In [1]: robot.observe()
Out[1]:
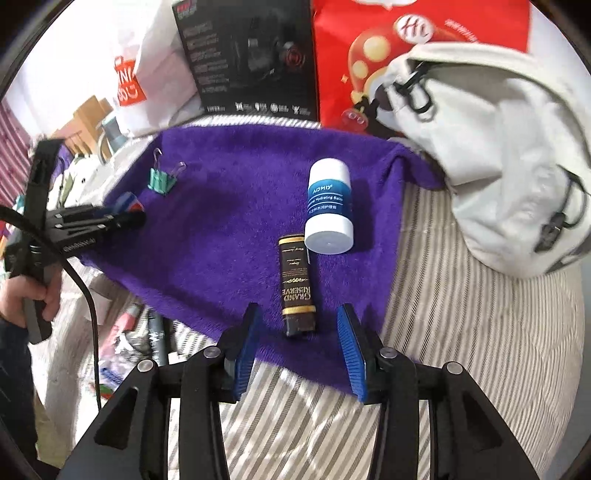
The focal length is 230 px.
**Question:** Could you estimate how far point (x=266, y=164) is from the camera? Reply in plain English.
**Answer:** It's 23.6 cm away.

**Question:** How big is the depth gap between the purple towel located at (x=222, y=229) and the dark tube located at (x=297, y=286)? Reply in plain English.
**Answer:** About 4.2 cm.

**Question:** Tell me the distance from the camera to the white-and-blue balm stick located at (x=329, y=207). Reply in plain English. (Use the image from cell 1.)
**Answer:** Its depth is about 15.8 cm.

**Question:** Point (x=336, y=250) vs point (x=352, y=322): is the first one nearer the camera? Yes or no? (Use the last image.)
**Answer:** no

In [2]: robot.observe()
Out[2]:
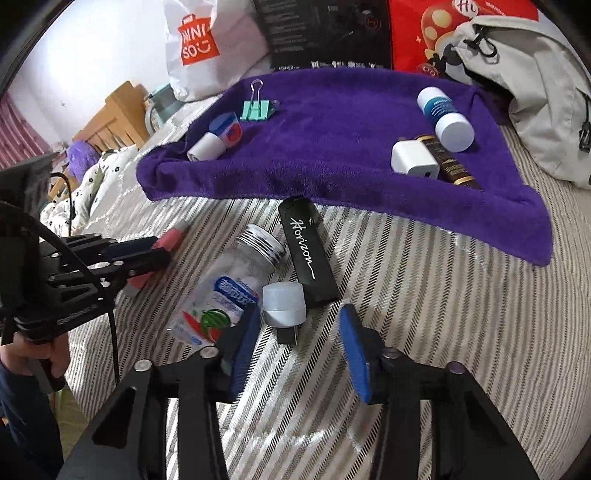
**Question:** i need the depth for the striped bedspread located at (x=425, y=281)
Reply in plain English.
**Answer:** 12.3 cm.

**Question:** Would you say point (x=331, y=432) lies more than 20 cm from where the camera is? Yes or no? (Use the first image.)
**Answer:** no

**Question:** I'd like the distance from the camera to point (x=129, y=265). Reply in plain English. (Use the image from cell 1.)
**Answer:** Roughly 19.3 cm.

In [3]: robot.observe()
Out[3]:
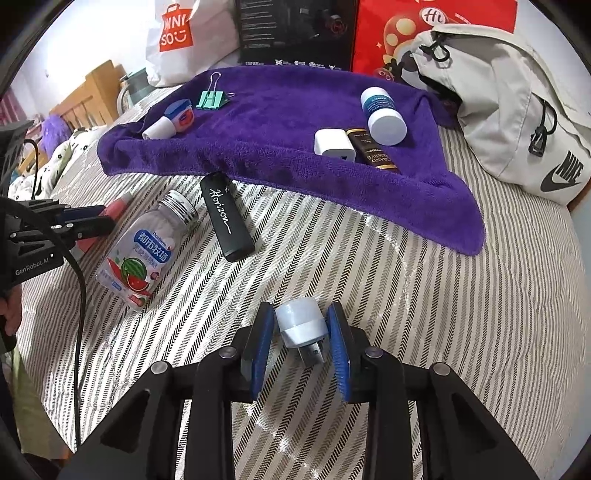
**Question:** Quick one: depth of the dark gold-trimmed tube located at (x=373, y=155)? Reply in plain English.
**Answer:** About 16.9 cm.

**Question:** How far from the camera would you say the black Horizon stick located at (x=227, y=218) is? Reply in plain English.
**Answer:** About 14.5 cm.

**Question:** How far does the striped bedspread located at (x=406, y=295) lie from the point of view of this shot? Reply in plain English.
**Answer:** Approximately 12.9 cm.

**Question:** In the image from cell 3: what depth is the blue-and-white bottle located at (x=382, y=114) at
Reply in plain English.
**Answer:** Looks like 16.6 cm.

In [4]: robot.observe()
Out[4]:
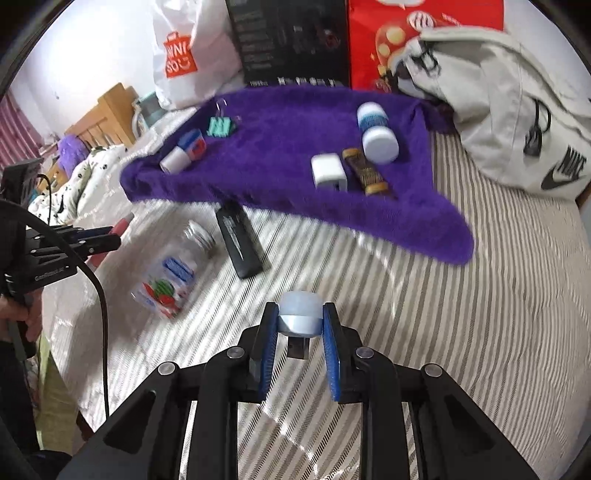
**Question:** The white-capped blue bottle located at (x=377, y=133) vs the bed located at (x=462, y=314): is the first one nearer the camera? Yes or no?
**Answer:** no

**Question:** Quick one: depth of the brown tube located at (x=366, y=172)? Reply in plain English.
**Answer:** I'd say 19.4 cm.

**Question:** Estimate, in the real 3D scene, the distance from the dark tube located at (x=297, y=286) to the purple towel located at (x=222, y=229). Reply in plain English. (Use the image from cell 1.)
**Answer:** I get 9.4 cm.

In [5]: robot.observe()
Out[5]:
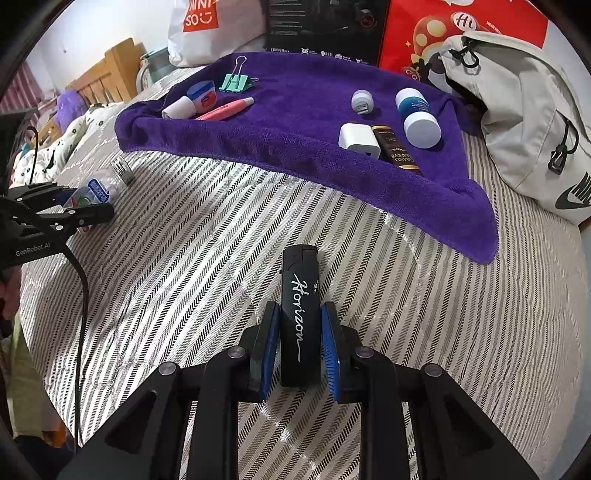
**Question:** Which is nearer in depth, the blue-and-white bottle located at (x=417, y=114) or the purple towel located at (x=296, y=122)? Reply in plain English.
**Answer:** The blue-and-white bottle is closest.

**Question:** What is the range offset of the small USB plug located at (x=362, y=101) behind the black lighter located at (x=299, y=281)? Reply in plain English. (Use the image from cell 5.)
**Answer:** Roughly 6.7 cm farther from the camera.

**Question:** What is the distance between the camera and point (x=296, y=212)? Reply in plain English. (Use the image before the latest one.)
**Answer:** Its depth is about 18.9 cm.

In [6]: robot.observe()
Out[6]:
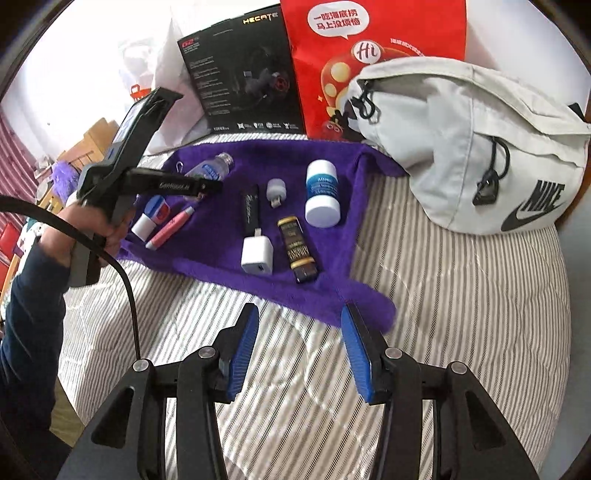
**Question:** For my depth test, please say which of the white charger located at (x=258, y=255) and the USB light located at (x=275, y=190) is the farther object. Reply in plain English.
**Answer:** The USB light is the farther one.

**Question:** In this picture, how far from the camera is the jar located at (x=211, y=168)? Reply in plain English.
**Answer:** 26.7 cm.

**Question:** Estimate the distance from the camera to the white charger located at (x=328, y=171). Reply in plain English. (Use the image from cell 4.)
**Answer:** Roughly 17.7 cm from the viewpoint.

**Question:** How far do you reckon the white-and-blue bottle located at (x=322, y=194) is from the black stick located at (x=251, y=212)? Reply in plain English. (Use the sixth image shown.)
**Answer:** Somewhere around 8.6 cm.

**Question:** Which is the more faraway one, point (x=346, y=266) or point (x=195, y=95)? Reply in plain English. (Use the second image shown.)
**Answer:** Point (x=195, y=95).

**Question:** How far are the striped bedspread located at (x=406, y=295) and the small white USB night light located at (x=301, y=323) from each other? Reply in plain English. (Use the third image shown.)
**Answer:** approx 7.1 cm

